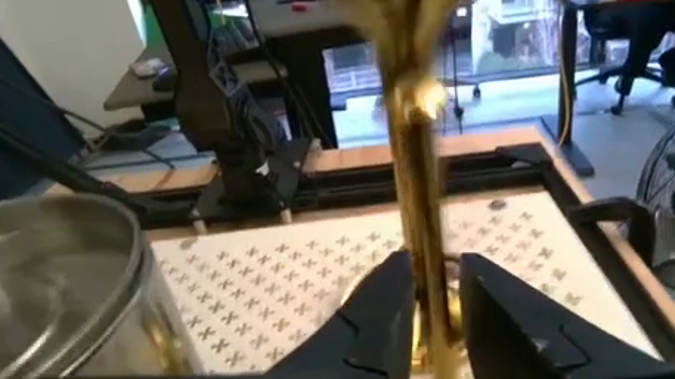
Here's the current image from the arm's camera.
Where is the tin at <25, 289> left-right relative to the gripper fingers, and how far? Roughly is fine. The lateral offset of the tin at <25, 289> from the gripper fingertips is 8 cm to the left.
